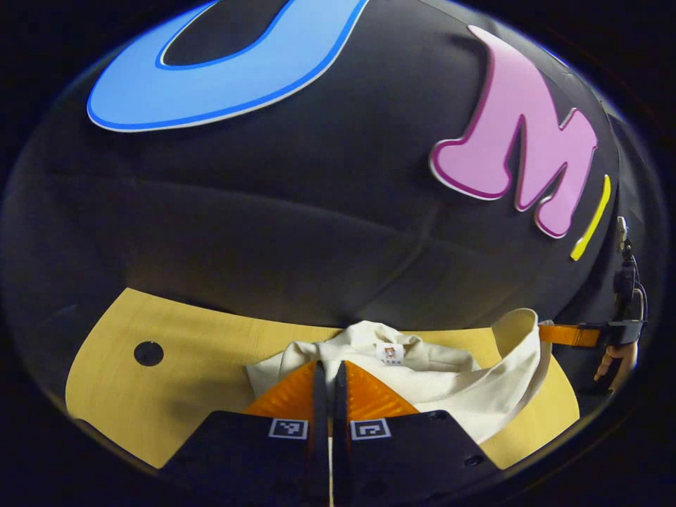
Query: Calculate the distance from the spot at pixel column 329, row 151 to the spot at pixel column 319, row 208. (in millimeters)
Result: 68mm
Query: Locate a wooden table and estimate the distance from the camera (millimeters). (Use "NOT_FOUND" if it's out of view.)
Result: column 177, row 366, 231mm
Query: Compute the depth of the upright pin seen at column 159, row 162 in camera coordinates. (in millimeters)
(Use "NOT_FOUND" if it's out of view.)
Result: NOT_FOUND
